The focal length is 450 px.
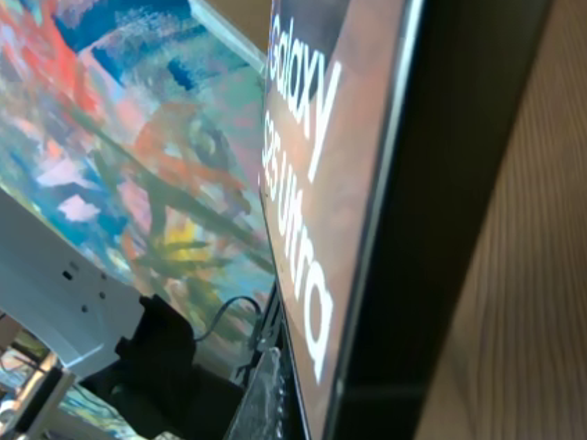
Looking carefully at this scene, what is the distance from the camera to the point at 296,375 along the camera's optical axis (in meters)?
0.079

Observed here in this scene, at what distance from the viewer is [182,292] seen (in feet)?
4.726

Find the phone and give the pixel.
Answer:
(315, 179)

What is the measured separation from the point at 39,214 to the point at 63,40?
0.655 meters

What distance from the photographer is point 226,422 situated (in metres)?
0.403

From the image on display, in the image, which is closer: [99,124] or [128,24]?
[128,24]

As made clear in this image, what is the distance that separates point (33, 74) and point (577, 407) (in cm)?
112.4

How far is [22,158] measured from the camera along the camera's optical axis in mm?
1199

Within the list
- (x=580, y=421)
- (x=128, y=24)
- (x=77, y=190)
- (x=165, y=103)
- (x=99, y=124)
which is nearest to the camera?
(x=580, y=421)

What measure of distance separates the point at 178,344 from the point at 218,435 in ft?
0.286

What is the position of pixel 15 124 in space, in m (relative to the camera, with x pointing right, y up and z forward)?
(-0.696, 0.241, 1.116)

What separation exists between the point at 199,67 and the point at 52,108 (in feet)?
1.398

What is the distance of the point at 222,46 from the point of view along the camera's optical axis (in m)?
0.817

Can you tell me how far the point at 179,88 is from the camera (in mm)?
903

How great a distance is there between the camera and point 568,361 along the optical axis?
246mm

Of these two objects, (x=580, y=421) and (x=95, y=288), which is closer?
(x=580, y=421)

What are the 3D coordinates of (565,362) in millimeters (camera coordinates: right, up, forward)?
(150, -79, 247)

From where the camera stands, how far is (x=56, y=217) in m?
1.349
